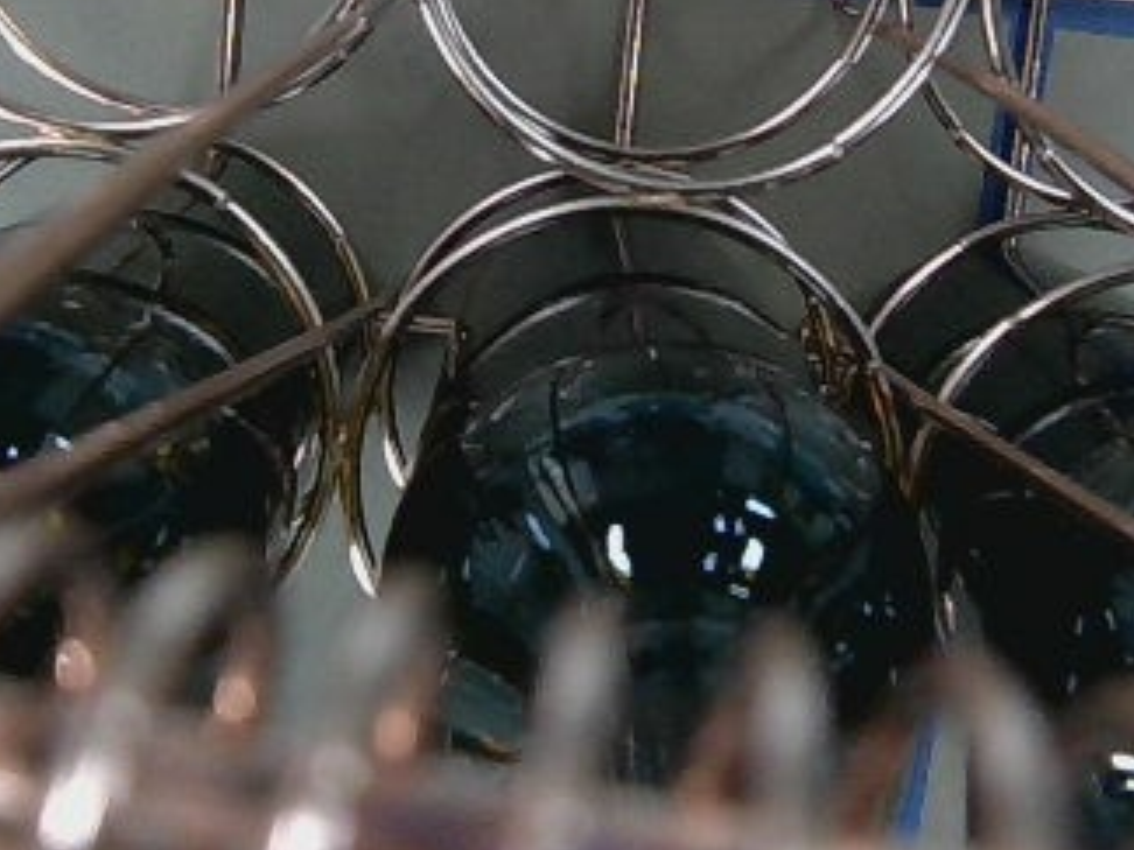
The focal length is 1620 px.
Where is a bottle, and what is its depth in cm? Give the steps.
Pixel: (635, 438)
Endpoints: (411, 566), (864, 409)
Span in the image = √((864 - 411)² + (566 - 409)²) = 479 px
Physical span ≈ 6.1 cm
Distance from the camera = focal length · physical span / span in the image = 1620 · 6.1 / 479 = 20.6 cm
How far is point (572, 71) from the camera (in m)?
0.352
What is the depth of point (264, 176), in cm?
35.0
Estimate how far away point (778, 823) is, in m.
0.142
